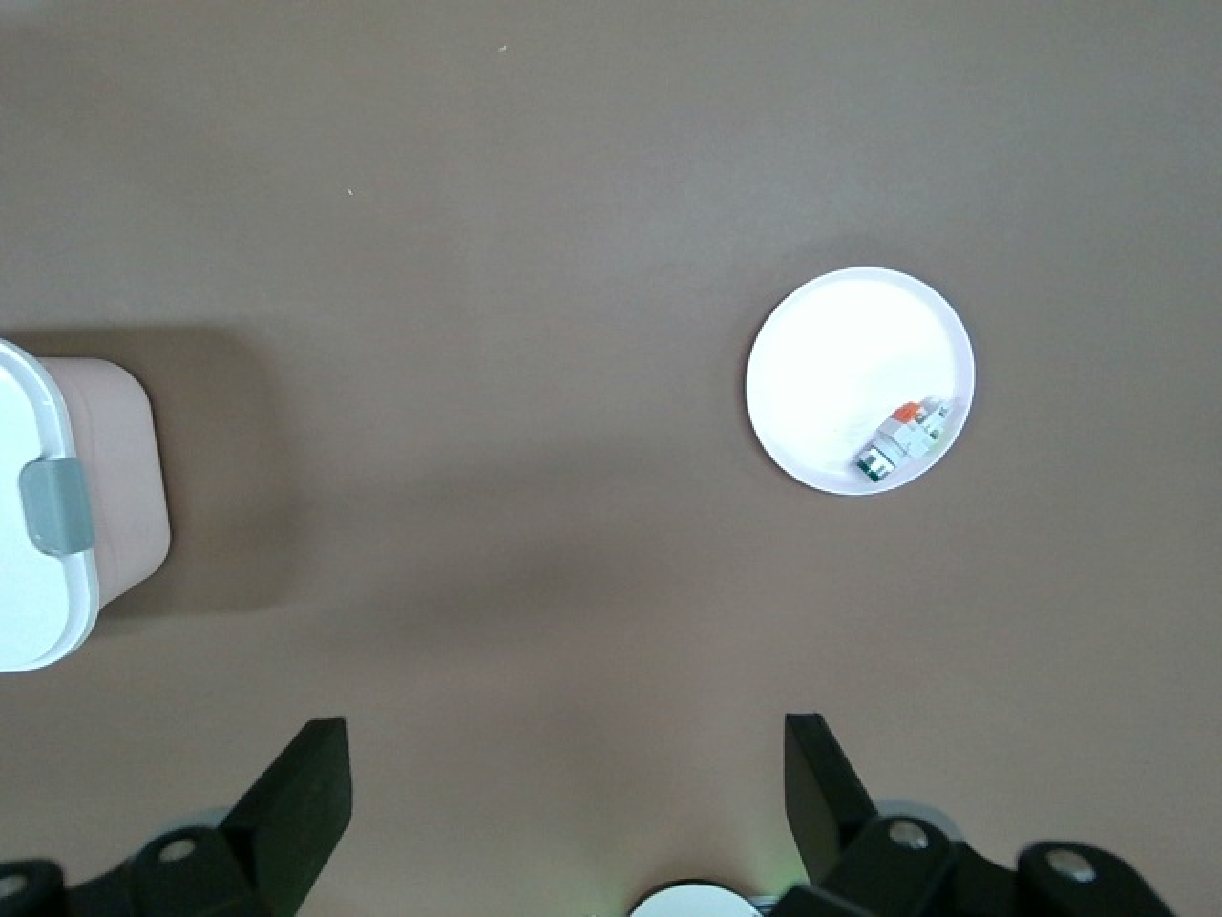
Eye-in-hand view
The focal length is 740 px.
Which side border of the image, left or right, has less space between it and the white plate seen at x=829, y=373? right
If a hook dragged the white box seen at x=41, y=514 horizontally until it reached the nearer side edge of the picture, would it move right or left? left
